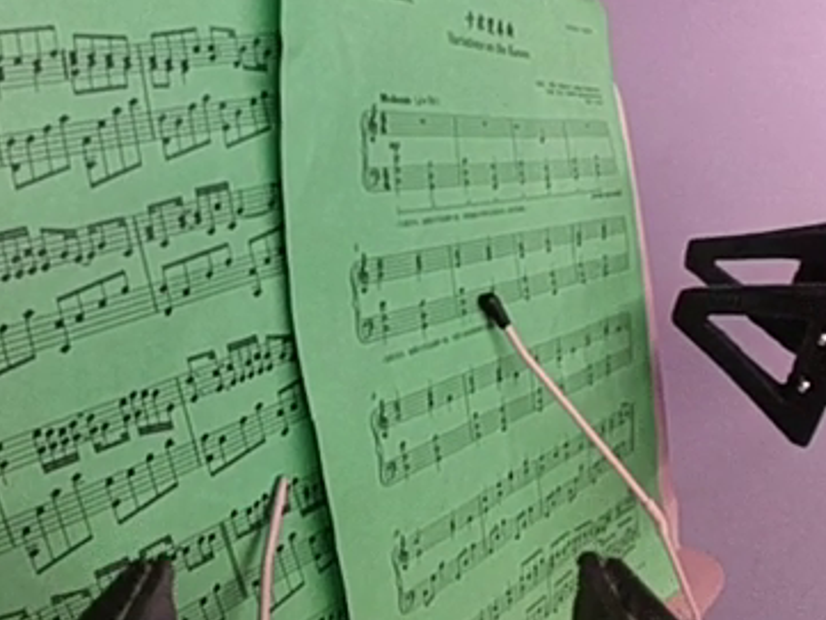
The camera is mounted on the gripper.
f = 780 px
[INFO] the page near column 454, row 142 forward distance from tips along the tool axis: 18 cm
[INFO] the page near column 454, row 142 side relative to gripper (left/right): Right
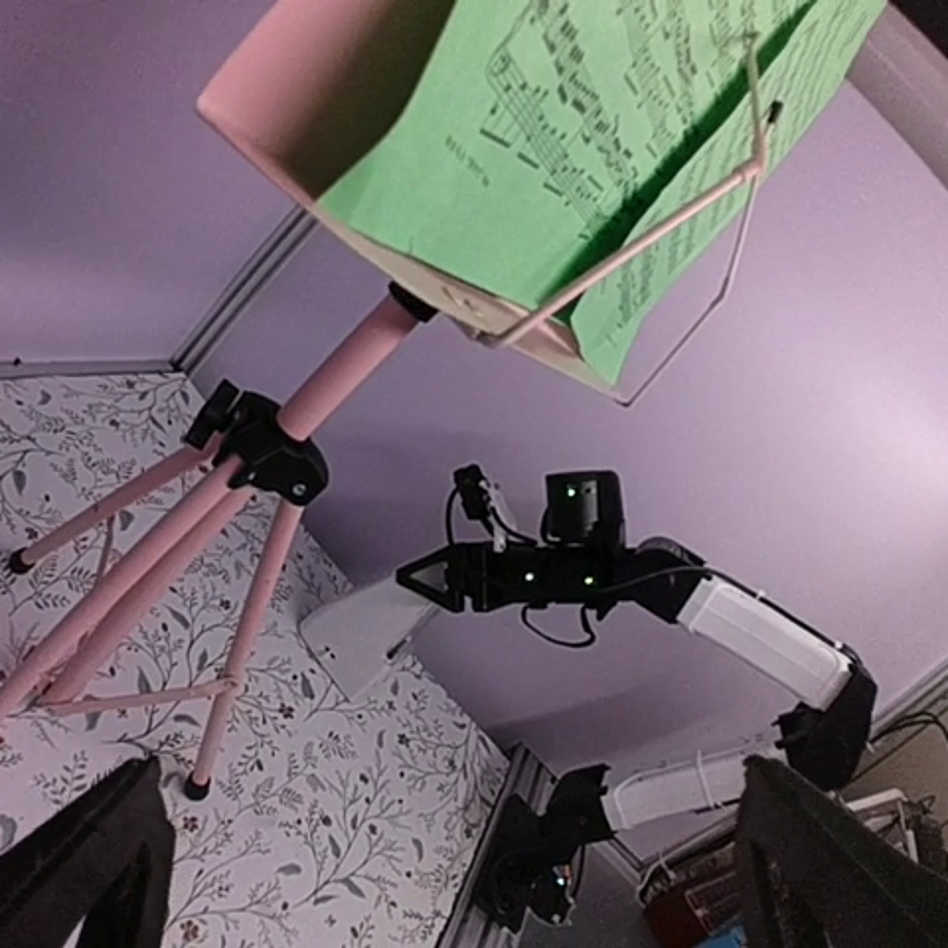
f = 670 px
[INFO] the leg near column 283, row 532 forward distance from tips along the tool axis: 23 cm
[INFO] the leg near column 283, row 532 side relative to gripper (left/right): Left
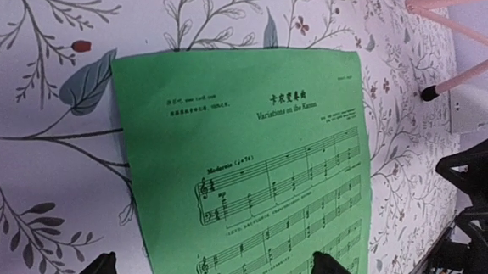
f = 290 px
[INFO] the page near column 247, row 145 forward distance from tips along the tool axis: 8 cm
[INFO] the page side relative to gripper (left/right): Right
